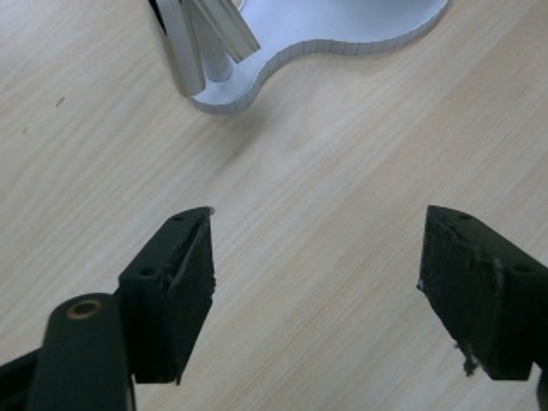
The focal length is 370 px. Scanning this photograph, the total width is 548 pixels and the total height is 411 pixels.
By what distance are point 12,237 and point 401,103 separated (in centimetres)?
29.4

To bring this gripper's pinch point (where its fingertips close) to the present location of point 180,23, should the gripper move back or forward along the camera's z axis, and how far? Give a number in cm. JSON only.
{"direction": "forward", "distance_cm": 8.1}

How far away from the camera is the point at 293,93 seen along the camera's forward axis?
277mm

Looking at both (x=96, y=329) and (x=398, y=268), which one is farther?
(x=398, y=268)

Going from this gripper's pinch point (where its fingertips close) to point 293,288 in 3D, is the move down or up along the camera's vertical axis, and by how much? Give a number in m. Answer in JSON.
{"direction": "down", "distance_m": 0.049}

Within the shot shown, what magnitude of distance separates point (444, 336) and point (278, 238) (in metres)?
0.129

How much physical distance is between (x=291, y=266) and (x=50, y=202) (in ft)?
0.582

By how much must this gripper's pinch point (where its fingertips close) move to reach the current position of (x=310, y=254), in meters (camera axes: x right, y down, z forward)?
(0.011, 0.026, 0.142)

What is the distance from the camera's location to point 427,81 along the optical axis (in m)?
0.274

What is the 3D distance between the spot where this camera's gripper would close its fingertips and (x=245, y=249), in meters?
0.151

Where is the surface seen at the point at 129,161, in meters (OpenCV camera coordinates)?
(-0.104, -0.032, 0.273)

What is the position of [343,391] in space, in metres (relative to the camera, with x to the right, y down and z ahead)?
(0.045, 0.121, 0.239)

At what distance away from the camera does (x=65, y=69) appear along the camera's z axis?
0.947 ft

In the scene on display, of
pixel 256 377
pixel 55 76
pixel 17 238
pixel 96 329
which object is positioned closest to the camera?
pixel 96 329

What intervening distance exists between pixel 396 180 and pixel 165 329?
0.223 meters

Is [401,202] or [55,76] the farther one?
[55,76]

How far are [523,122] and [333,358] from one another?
8.65 inches

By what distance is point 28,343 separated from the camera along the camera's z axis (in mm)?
253

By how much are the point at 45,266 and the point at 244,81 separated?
18.9 cm

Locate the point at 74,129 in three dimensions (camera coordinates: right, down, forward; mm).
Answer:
(-147, -56, 280)

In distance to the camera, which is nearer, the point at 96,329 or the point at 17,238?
the point at 96,329

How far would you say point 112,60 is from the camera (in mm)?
289

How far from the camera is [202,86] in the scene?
9.10 inches

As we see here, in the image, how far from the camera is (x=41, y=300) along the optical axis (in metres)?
0.258

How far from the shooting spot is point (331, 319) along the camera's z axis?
24.7 cm

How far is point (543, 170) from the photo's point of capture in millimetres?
259

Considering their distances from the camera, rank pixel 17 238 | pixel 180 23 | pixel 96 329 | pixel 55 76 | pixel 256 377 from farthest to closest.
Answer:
1. pixel 55 76
2. pixel 17 238
3. pixel 256 377
4. pixel 180 23
5. pixel 96 329
